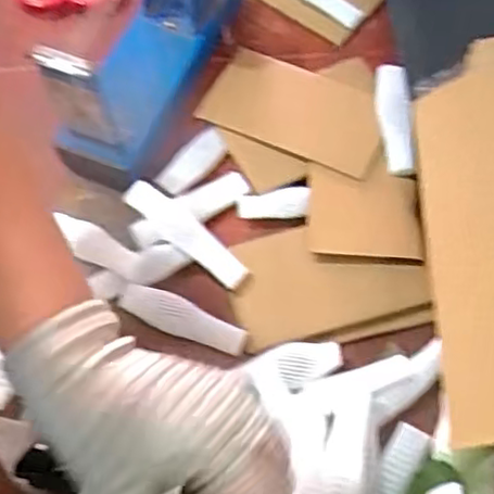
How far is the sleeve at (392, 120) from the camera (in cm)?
54.3
